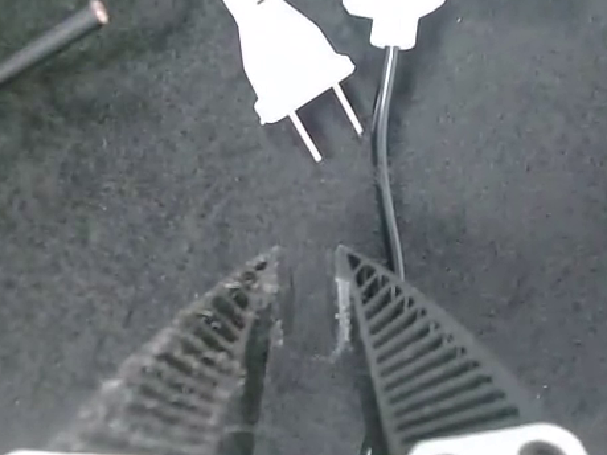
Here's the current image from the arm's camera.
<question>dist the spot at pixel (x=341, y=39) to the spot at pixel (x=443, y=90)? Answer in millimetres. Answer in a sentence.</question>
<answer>The distance separating the spot at pixel (x=341, y=39) and the spot at pixel (x=443, y=90) is roughly 30 millimetres.</answer>
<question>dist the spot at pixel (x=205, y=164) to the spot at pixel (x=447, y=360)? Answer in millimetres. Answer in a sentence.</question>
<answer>The distance separating the spot at pixel (x=205, y=164) and the spot at pixel (x=447, y=360) is roughly 80 millimetres.</answer>
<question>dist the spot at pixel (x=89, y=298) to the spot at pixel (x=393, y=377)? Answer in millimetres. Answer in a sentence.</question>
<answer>The distance separating the spot at pixel (x=89, y=298) and the spot at pixel (x=393, y=377) is roughly 89 millimetres.</answer>
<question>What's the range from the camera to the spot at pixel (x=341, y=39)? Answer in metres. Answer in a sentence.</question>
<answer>Measured from the camera, the spot at pixel (x=341, y=39) is 0.147 metres away.</answer>
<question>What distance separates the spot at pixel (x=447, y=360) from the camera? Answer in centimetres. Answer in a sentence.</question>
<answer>The distance between the lens and the spot at pixel (x=447, y=360) is 9.6 centimetres.</answer>
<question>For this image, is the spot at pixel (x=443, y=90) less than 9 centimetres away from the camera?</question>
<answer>No</answer>
